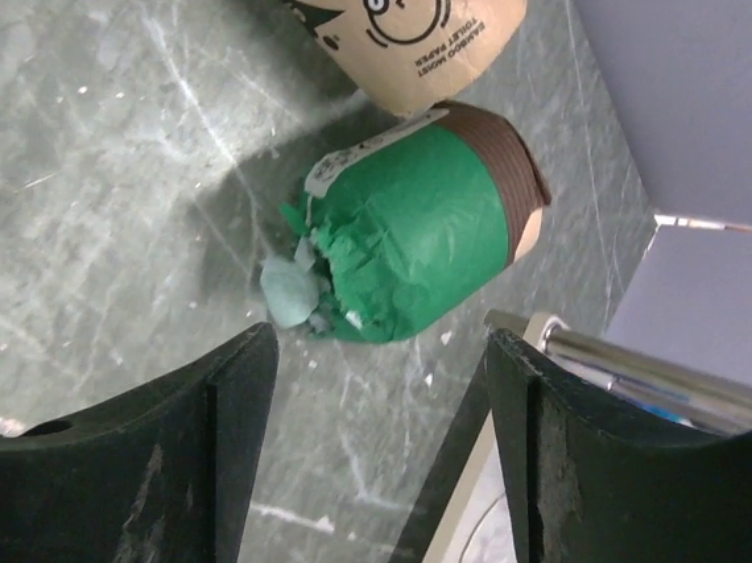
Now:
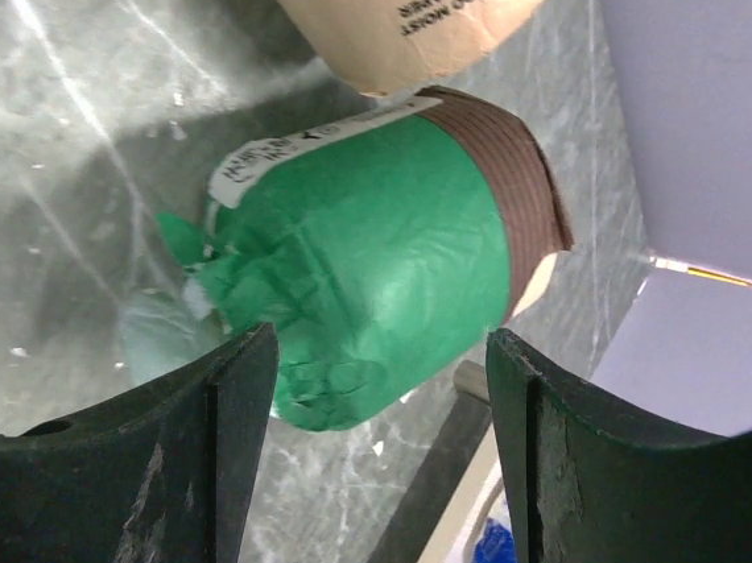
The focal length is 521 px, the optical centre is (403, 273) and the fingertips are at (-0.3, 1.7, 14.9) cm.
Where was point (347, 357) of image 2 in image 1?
[402, 282]
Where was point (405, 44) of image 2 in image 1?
[421, 81]
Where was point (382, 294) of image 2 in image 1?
[421, 242]
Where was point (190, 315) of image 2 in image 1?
[301, 269]
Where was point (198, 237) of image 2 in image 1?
[302, 217]
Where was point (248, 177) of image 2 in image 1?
[330, 177]
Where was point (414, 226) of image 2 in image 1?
[438, 197]
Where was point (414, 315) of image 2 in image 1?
[443, 255]
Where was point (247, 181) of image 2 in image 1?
[329, 179]
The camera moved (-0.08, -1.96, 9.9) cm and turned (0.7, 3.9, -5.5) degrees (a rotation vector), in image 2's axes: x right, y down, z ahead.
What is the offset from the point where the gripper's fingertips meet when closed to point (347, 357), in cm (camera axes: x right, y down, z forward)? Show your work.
Match in image 1: (402, 282)
Lens distortion: small
Without the rotation = (402, 282) rotated by (-0.7, -3.9, 5.5) degrees = (365, 287)
Parallax in y = 287 - 357 = -70 px
Pixels from centre = 287 - 273 = 14 px
Depth = (focal length * move down - pixels from centre * move ahead) / parallax = (521 * (-1.96) - 14 * 9.9) / (-70) = (-1021.16 - 138.6) / (-70) = -1159.76 / (-70) = 16.6 cm
Right of the camera = (x - centre x) * depth / focal length = (347 - 403) * 16.6 / 521 = -1.8 cm
Down from the camera = (y - centre y) * depth / focal length = (357 - 273) * 16.6 / 521 = 2.7 cm
Offset = (right, down, depth) - fingertips = (-1.8, 2.7, 16.6) - (-0.3, 1.7, 14.9) = (-1.5, 1.0, 1.7) cm
Between the fingers? no
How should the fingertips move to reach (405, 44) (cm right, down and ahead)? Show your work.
Match in image 1: (421, 81)
Lens distortion: small
Without the rotation = (421, 81) rotated by (-0.7, -3.9, 5.5) degrees = (403, 89)
Parallax in y = 89 - 44 = 45 px
Pixels from centre = 89 - 273 = -184 px
Depth = (focal length * move down - pixels from centre * move ahead) / parallax = (521 * (-1.96) - (-184) * 9.9) / 45 = (-1021.16 - (-1821.6)) / 45 = 800.44 / 45 = 17.8 cm
Right of the camera = (x - centre x) * depth / focal length = (405 - 403) * 17.8 / 521 = 0.1 cm
Down from the camera = (y - centre y) * depth / focal length = (44 - 273) * 17.8 / 521 = -7.8 cm
Offset = (right, down, depth) - fingertips = (0.1, -7.8, 17.8) - (-0.3, 1.7, 14.9) = (0.4, -9.5, 2.9) cm
Between the fingers? no
